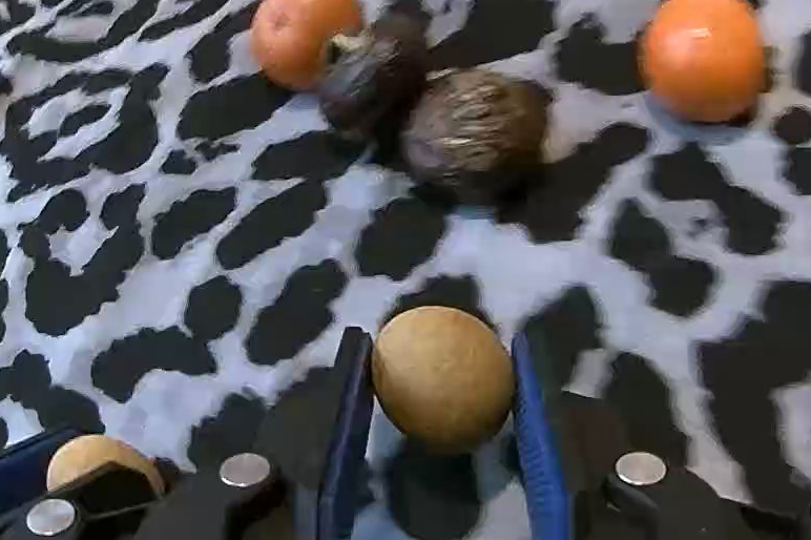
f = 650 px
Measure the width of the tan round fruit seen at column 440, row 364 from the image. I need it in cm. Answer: I'd estimate 3 cm.
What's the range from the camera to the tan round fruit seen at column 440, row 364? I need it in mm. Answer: 112 mm from the camera.
